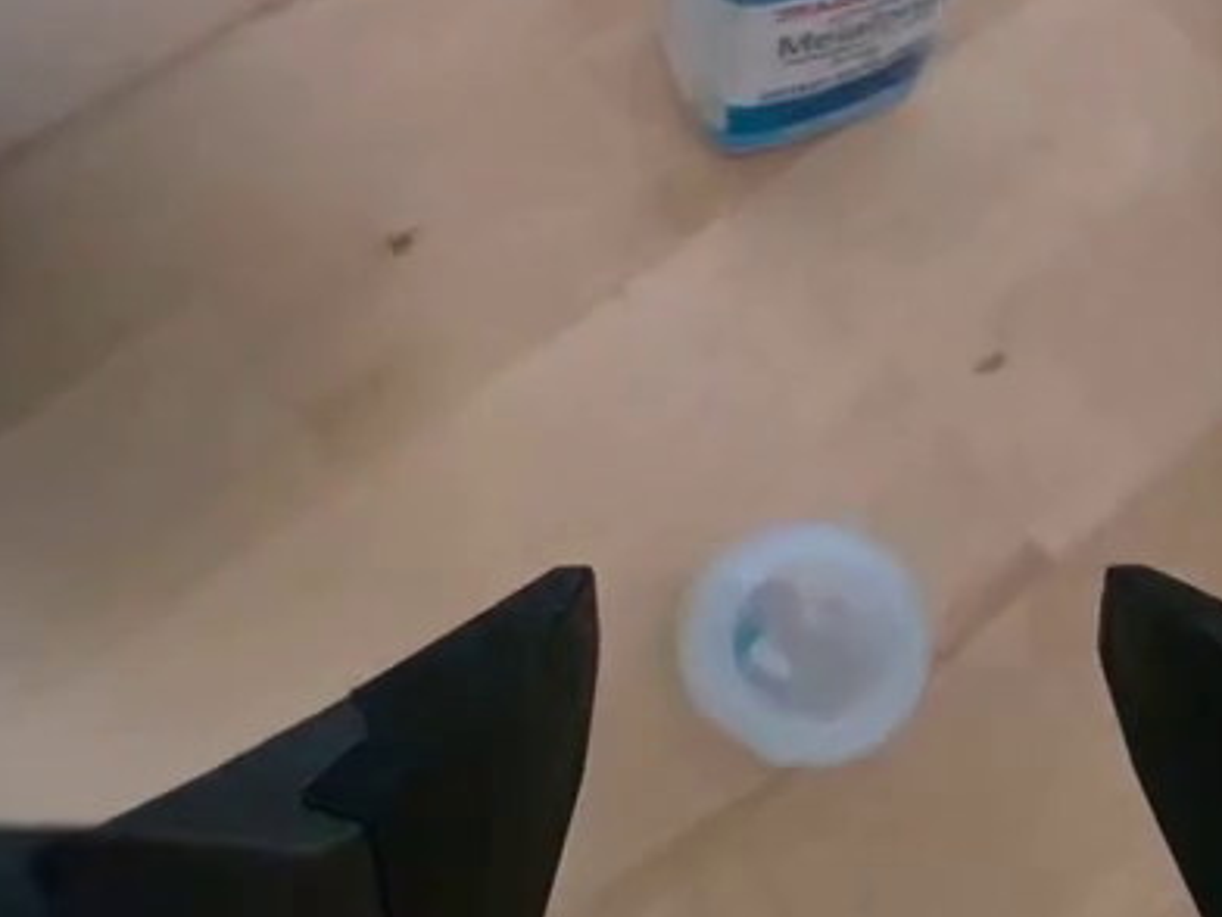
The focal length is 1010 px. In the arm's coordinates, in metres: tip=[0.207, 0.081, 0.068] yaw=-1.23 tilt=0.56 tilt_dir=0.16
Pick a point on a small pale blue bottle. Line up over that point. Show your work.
Small pale blue bottle: pixel (805, 647)
Where the gripper would land: (758, 628)
Gap right in the picture: about 0.009 m
Gap up in the picture: about -0.004 m
Picture right, in the arm's axes = (cos(yaw), sin(yaw)) = (cos(-1.23), sin(-1.23)) = (0.334, -0.942)
Picture up, in the arm's axes = (-sin(yaw), cos(yaw)) = (0.942, 0.334)
Move = gap right * picture right + gap up * picture up = 0.009 * (0.334, -0.942) + (-0.004) * (0.942, 0.334) = (-0.001, -0.010) m
Target = tip + move = (0.207, 0.081) + (-0.001, -0.010) = (0.206, 0.071) m
Distance to move = sqrt((-0.001)^2 + (-0.010)^2) = 0.010 m
Lined up before moving (within 0.02 m)? 0.010 < 0.02, so yes
